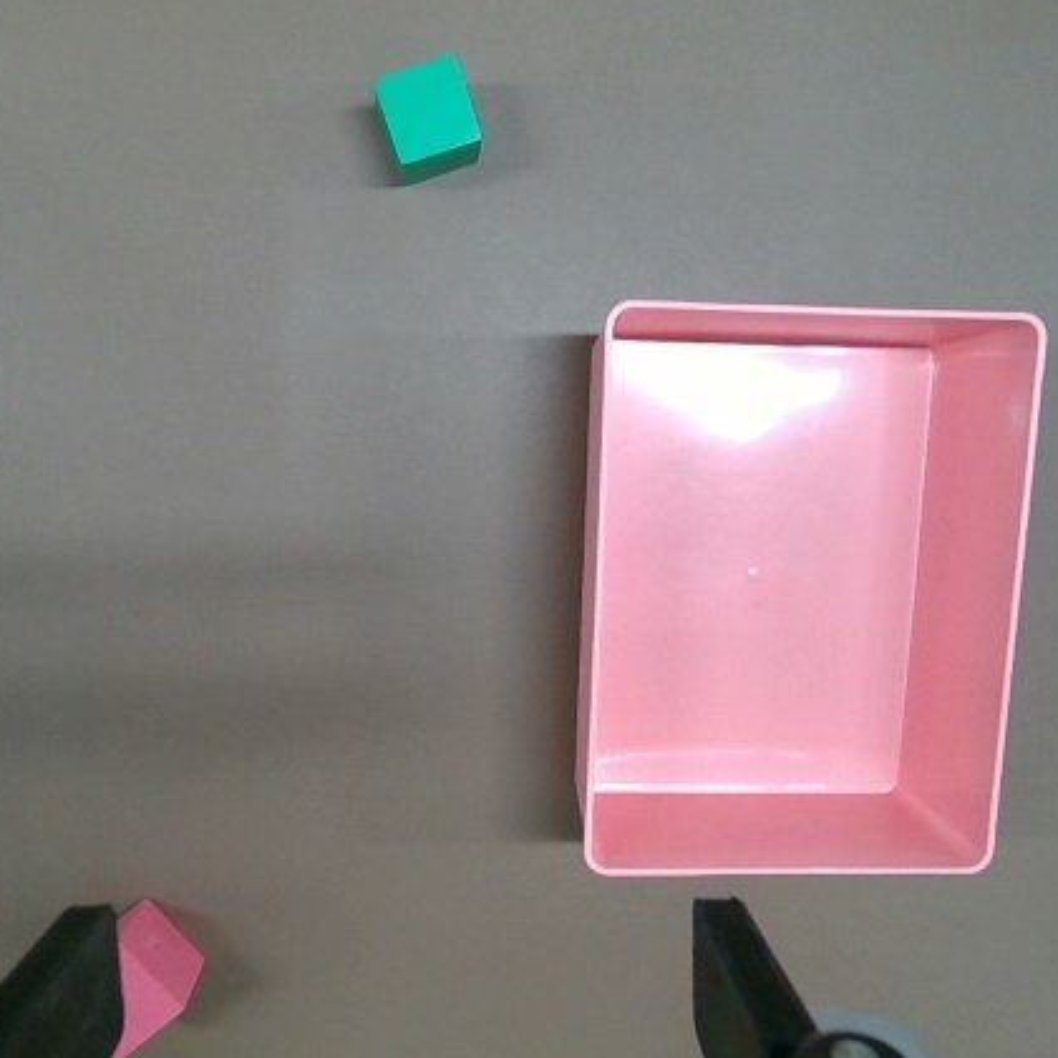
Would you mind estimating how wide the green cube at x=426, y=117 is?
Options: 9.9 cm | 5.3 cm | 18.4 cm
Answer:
5.3 cm
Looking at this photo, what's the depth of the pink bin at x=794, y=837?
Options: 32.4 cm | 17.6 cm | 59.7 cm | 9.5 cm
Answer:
59.7 cm
